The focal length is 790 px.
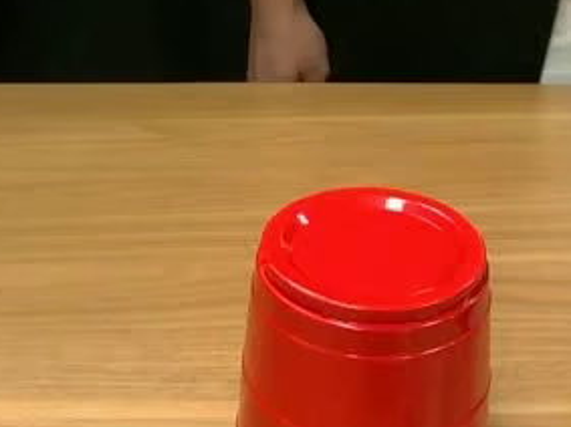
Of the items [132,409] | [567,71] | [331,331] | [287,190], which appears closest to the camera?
[331,331]

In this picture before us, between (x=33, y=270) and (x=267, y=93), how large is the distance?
262mm

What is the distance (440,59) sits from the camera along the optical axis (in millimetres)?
636

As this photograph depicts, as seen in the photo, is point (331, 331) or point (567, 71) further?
point (567, 71)

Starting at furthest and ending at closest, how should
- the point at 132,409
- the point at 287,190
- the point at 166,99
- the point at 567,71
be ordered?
the point at 567,71 → the point at 166,99 → the point at 287,190 → the point at 132,409

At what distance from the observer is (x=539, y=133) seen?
1.774ft

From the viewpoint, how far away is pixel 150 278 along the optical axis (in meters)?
0.394

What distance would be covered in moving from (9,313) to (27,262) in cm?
4.3

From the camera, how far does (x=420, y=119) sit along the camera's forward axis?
1.842 ft

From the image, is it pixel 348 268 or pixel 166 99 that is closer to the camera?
pixel 348 268

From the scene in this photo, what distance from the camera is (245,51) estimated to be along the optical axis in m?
0.642

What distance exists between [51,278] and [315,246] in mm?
219

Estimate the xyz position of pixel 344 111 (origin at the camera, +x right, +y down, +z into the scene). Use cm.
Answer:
(4.2, -7.4, 57.2)

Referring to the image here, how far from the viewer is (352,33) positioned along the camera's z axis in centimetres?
64.0

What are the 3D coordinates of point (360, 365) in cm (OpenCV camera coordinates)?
(1.9, 3.8, 19.9)

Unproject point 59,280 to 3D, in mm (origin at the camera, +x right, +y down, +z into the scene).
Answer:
(-112, 34, 393)

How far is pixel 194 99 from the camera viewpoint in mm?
592

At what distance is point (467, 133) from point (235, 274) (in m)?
0.224

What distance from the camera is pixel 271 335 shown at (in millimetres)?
210

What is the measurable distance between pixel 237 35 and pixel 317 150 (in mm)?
166

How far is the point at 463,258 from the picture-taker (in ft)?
0.691

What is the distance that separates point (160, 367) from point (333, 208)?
143mm

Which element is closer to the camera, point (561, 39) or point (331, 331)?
point (331, 331)
